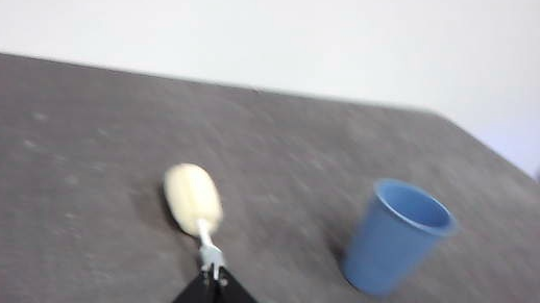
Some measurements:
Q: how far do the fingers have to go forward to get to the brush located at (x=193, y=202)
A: 328 millimeters
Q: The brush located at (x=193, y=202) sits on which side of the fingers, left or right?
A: left
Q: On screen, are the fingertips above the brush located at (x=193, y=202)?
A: no
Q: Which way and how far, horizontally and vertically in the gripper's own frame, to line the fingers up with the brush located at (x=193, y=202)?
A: left 21 millimeters, down 111 millimeters
